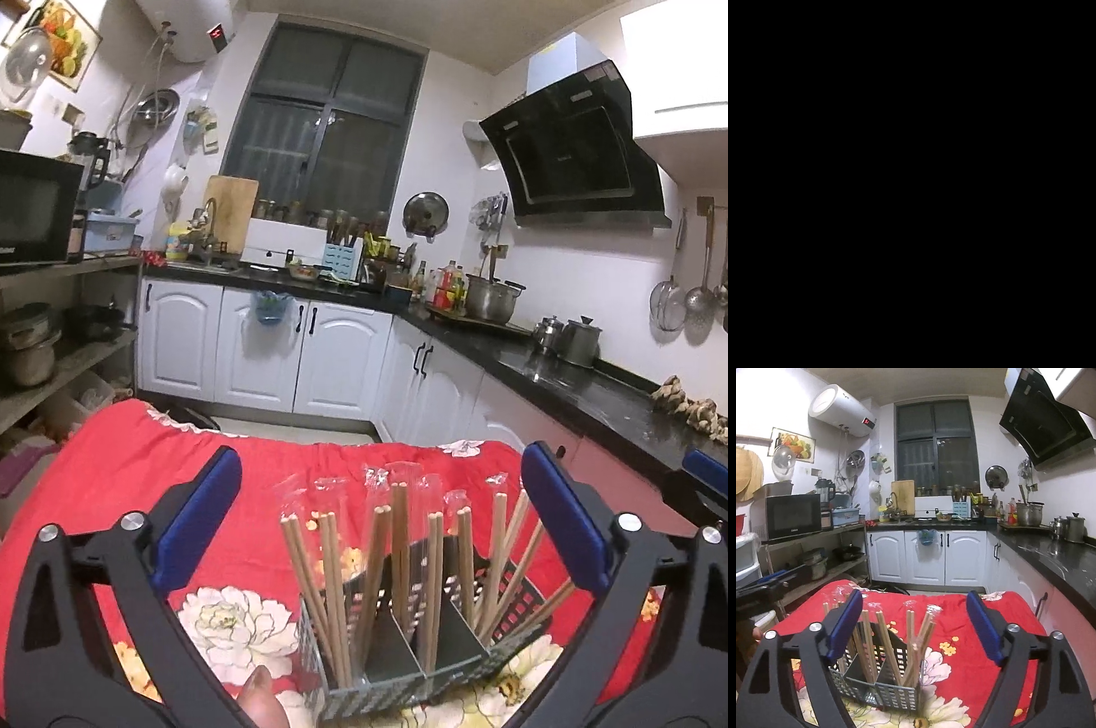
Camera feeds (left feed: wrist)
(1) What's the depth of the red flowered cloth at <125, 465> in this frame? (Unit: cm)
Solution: about 37.7 centimetres
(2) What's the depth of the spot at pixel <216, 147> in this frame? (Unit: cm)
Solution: about 168.6 centimetres
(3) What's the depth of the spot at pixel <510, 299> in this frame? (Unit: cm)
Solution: about 130.4 centimetres
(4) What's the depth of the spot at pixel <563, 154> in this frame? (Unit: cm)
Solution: about 99.8 centimetres
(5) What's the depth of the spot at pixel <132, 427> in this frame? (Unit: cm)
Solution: about 45.0 centimetres
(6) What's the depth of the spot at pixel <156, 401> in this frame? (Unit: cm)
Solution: about 153.7 centimetres
